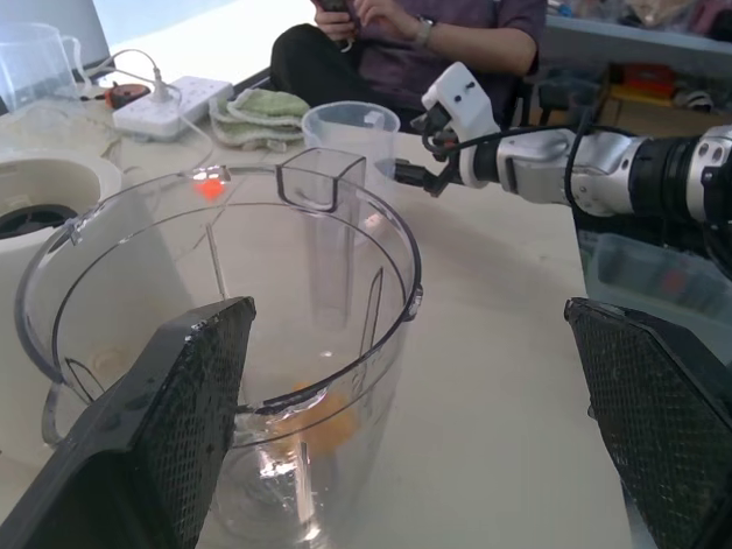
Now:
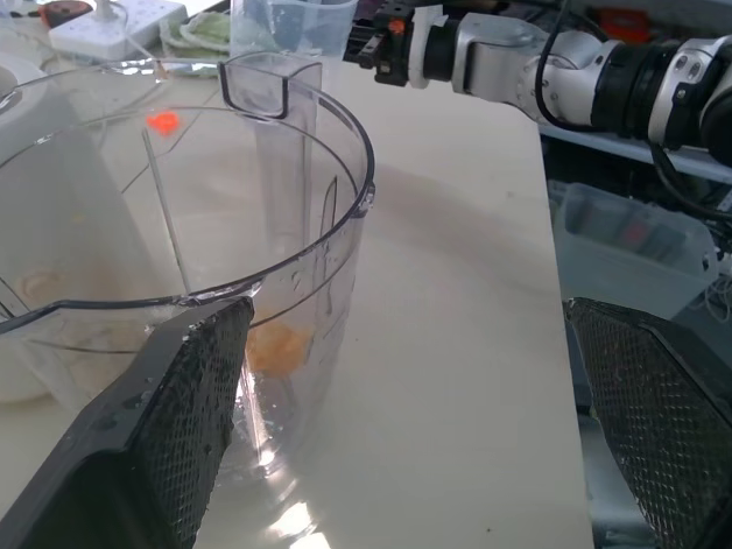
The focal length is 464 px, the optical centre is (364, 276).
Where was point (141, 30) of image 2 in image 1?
[193, 109]
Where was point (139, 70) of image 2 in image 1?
[207, 175]
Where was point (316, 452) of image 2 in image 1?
[358, 523]
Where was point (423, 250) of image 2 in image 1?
[458, 314]
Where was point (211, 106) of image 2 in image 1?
[268, 201]
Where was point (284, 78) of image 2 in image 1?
[335, 179]
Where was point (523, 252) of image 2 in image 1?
[558, 315]
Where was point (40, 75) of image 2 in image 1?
[116, 172]
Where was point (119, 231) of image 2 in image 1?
[180, 311]
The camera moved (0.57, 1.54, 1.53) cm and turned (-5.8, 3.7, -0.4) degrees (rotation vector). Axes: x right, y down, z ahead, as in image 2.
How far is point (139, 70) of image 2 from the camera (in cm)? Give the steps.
Same point in image 1: (207, 175)
Lens distortion: small
Without the rotation = (207, 175) rotated by (5.8, -3.7, 0.4) degrees = (169, 120)
Parallax in y = 120 − 70 = 50 px
Pixels from centre = 120 − 276 = -156 px
Depth = (focal length × move down − pixels from centre × move ahead) / parallax = (464 × 1.54 − (-156) × 1.53) / 50 = (714.56 − (-238.68)) / 50 = 953.24 / 50 = 19.1 cm
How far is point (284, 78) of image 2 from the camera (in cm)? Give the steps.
Same point in image 1: (335, 179)
Lens distortion: small
Without the rotation = (335, 179) rotated by (5.8, -3.7, 0.4) degrees = (304, 128)
Parallax in y = 128 − 78 = 50 px
Pixels from centre = 128 − 276 = -148 px
Depth = (focal length × move down − pixels from centre × move ahead) / parallax = (464 × 1.54 − (-148) × 1.53) / 50 = (714.56 − (-226.44)) / 50 = 941 / 50 = 18.8 cm
